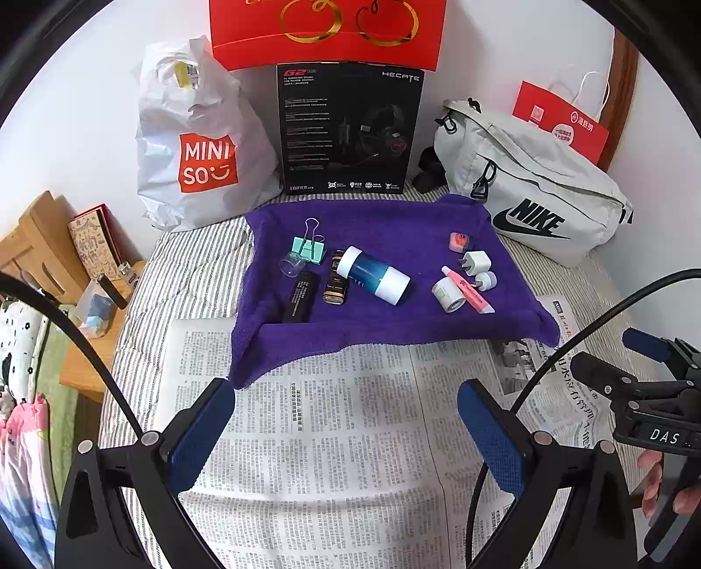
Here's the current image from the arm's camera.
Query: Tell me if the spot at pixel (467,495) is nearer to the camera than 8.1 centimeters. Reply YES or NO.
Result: NO
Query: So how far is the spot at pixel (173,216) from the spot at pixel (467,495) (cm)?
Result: Roughly 51.8 centimeters in a straight line.
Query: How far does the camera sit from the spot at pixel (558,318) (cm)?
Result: It's 29.3 centimeters away.
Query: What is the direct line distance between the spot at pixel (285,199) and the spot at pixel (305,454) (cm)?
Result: The distance is about 38.9 centimeters.
